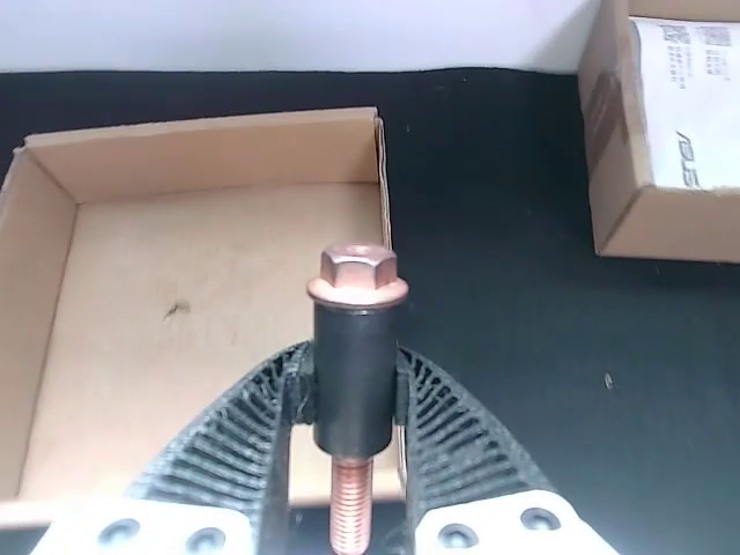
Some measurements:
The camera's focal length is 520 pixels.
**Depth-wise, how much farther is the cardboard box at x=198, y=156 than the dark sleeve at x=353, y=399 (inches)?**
about 5.4in

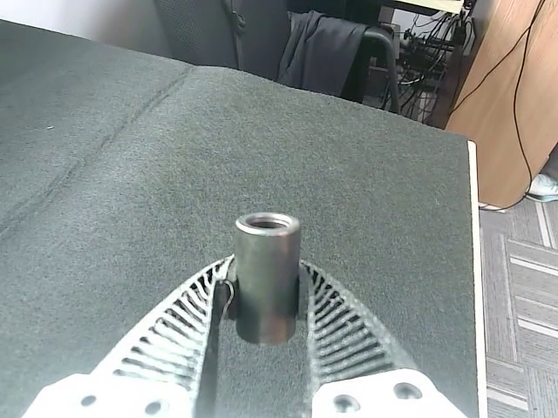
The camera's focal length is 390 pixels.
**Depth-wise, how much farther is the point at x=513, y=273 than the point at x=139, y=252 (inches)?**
about 33.7in

